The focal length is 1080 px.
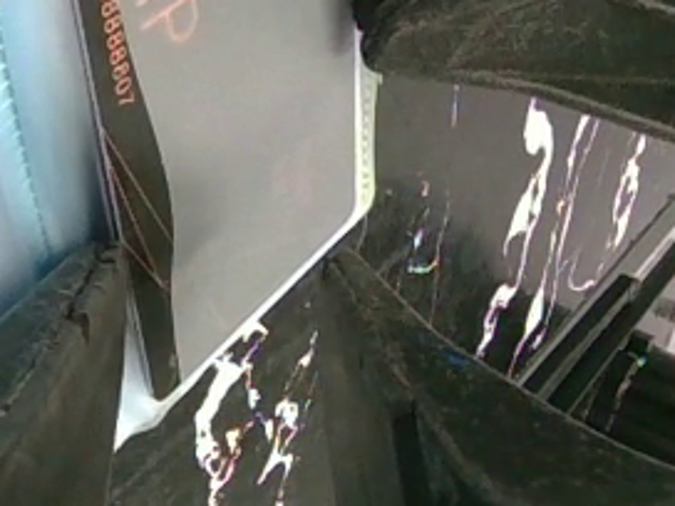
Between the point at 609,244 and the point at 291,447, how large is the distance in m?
0.219

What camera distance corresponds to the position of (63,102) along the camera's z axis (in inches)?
4.83

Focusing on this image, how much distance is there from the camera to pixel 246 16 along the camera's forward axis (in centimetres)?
14.4

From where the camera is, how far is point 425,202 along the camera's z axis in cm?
25.0

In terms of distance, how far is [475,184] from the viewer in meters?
0.272

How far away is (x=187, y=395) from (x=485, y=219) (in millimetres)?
123

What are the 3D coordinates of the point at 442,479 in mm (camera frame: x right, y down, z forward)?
(7, 15, 74)

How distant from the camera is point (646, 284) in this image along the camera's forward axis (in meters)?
0.514

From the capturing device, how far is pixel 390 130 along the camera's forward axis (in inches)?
8.64

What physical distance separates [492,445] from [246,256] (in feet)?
0.301

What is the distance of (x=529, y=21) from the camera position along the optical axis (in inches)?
6.32

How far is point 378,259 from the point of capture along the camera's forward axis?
238 mm

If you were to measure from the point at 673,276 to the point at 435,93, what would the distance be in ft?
1.096

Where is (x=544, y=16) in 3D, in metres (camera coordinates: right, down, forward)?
(0.031, -0.035, 0.160)

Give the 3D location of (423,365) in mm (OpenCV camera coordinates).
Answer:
(8, 10, 101)

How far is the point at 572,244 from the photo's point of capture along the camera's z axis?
0.375 meters

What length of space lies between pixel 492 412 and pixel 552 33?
0.089 m
